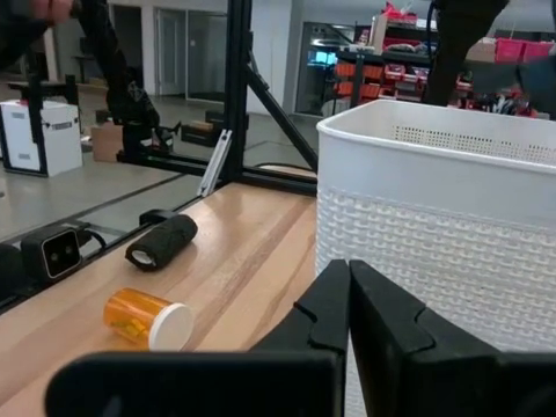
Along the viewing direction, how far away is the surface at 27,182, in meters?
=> 3.211 m.
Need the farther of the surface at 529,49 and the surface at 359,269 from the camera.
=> The surface at 529,49.
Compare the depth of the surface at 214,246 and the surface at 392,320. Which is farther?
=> The surface at 214,246.
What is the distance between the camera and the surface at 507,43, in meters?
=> 1.781 m.
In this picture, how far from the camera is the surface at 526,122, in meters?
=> 0.358 m.
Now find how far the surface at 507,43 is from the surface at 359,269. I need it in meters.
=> 2.206 m.
